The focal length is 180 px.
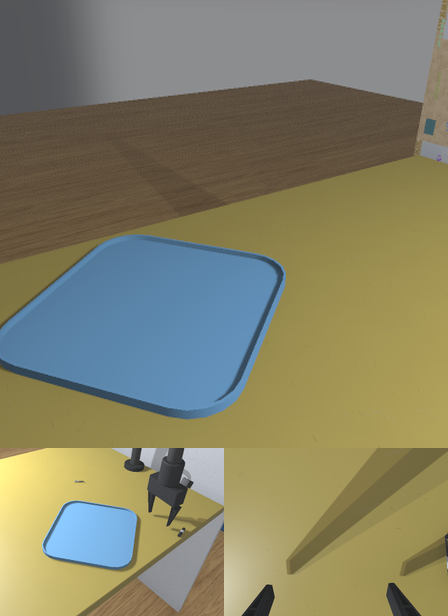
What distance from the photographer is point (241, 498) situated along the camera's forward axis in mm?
107

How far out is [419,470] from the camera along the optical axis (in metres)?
0.10

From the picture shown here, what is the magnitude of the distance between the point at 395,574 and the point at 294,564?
7.4 centimetres

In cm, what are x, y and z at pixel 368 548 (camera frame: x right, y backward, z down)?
(2.2, -12.3, 1.1)

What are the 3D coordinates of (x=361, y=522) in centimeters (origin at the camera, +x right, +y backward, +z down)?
(1.6, -11.5, -0.6)

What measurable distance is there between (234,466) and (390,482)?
0.287 ft

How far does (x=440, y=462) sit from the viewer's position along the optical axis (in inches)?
3.95

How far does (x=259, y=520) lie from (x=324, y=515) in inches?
1.62

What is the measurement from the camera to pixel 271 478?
10.2cm

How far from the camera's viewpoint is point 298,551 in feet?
0.40

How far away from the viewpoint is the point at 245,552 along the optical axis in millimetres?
123

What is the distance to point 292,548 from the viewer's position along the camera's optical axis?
122 millimetres

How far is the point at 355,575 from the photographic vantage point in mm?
132

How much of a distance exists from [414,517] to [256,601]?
4.32 inches

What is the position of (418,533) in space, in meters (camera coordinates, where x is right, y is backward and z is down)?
(0.054, -0.118, 0.001)

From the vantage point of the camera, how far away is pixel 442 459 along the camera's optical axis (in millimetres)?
100
